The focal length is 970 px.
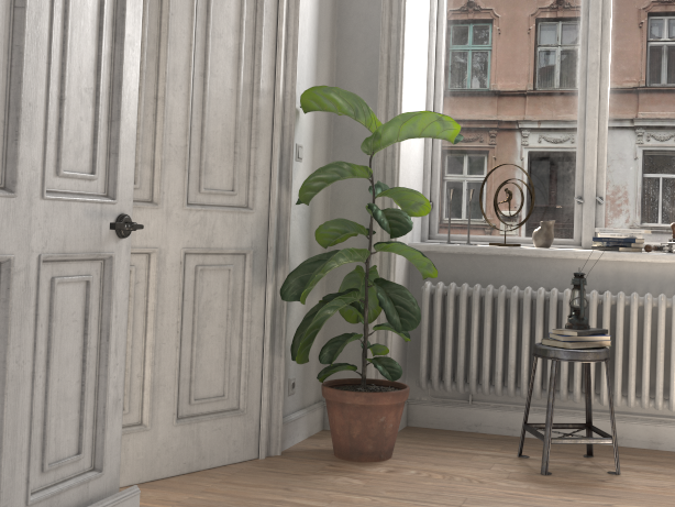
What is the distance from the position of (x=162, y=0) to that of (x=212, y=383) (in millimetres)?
1558

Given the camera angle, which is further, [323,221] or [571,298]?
[323,221]

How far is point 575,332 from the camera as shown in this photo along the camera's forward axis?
165 inches

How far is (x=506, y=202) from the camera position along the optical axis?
202 inches

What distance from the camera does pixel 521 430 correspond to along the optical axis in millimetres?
4433

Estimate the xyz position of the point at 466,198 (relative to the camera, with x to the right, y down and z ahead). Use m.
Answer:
(0.69, -0.30, 5.20)

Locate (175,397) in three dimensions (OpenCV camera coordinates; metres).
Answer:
(-0.64, 0.56, 3.94)

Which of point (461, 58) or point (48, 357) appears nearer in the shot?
point (48, 357)

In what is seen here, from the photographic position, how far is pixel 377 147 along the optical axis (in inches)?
171

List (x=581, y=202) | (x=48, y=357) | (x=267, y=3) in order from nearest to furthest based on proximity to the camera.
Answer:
(x=48, y=357), (x=267, y=3), (x=581, y=202)

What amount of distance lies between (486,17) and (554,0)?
0.37m

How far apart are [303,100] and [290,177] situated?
14.1 inches

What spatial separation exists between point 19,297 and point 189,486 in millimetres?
1366

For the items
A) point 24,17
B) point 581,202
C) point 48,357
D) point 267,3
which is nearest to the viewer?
point 24,17

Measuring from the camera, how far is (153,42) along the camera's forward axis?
3791 mm

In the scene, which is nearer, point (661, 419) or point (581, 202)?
point (661, 419)

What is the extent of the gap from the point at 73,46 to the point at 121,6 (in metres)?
0.28

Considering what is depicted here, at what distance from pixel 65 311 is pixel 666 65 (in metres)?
3.31

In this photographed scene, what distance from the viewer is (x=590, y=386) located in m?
4.44

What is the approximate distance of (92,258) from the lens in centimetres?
308

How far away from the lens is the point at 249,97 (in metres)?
4.16

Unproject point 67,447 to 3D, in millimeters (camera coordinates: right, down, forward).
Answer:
(-805, 576, 3022)

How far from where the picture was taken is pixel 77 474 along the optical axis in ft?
10.1
